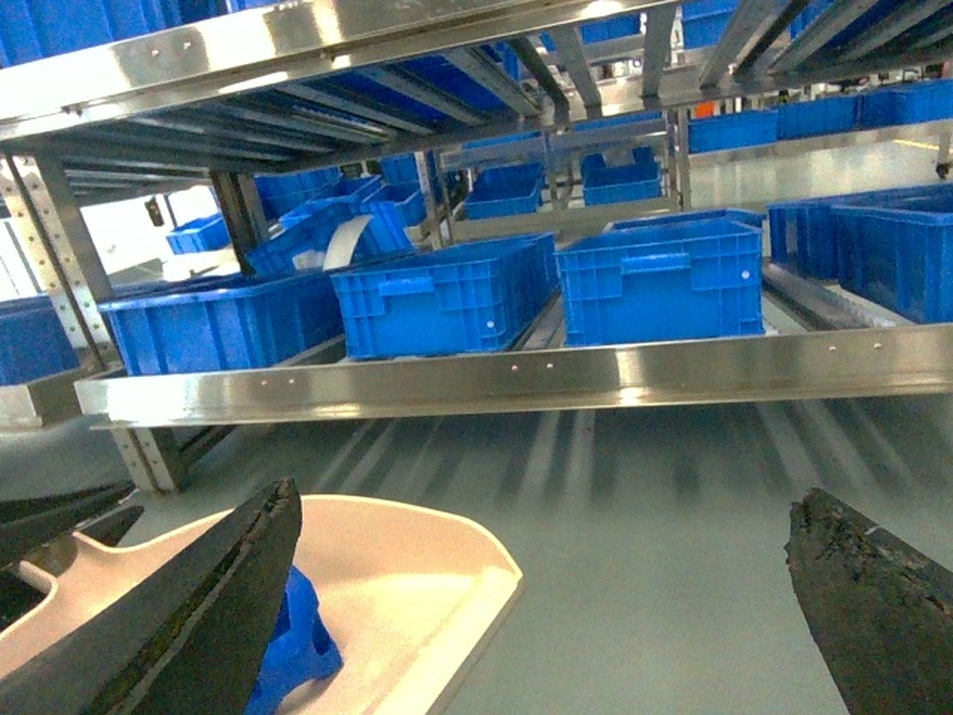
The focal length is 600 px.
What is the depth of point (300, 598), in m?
0.25
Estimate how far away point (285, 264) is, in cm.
159.6
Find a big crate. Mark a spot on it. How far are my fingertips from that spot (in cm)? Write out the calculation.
Where the fingertips would meet: at (540, 504), depth ≈ 10.1 cm
Big crate: at (246, 323), depth ≈ 108.9 cm
Ahead = object depth - fingertip depth = 108.9 - 10.1 = 98.8 cm
Right of the fingertips ≈ -45.2 cm
Down from the fingertips ≈ -10.8 cm
Straight-line distance = sqrt(ahead^2 + right^2 + down^2) = sqrt(98.8^2 + (-45.2)^2 + (-10.8)^2) = 109.2 cm
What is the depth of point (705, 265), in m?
0.91
